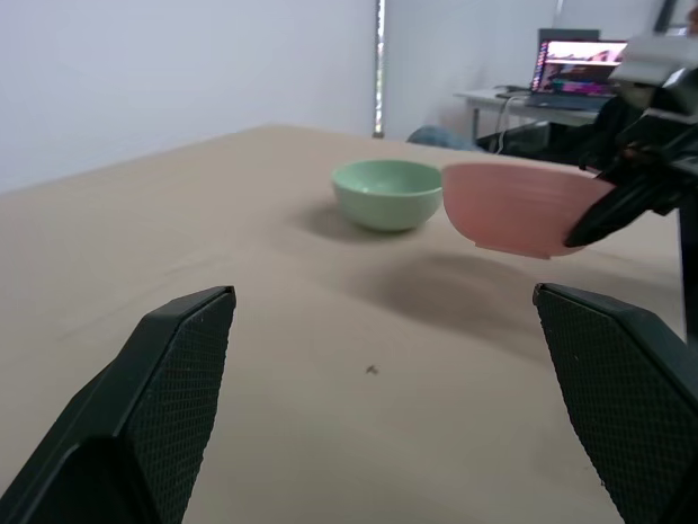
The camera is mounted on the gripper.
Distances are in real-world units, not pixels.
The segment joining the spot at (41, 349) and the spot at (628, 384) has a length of thirty-six centimetres.
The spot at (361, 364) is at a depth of twenty-nine centimetres.
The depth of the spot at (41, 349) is thirty-one centimetres.
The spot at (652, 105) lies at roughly thirty centimetres from the camera.
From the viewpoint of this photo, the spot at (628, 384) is seven centimetres away.
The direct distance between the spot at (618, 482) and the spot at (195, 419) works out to seven centimetres.
